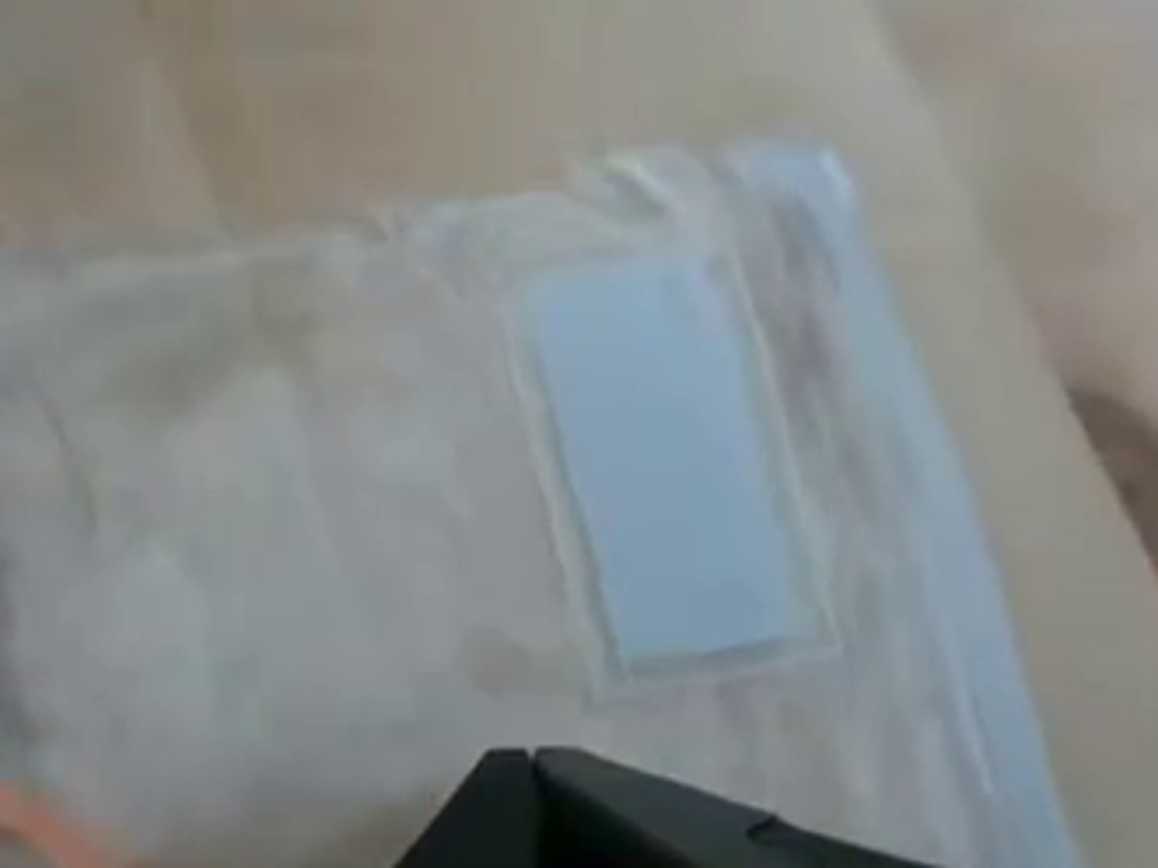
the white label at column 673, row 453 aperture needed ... 2.4 cm
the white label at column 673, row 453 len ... 4.8 cm
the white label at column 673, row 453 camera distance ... 12.8 cm
